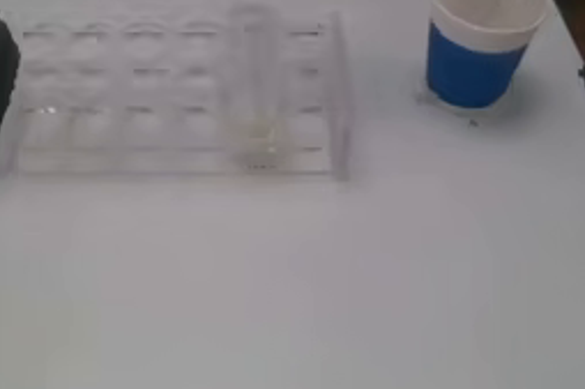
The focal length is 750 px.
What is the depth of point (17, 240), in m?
0.47
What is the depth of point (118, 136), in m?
0.52
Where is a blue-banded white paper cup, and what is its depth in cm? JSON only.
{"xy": [482, 35], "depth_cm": 48.2}
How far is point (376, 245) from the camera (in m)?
0.47
